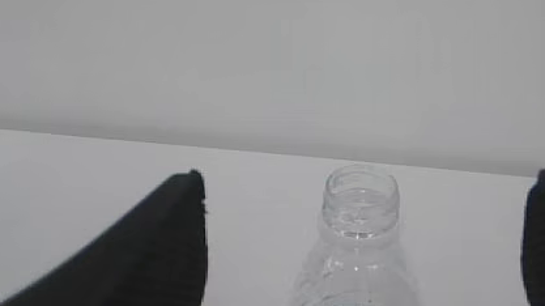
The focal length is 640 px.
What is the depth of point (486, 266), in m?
0.45
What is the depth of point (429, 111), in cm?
54.6
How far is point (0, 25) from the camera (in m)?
0.56
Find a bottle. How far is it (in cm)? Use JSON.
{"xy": [356, 292], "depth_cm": 24.5}
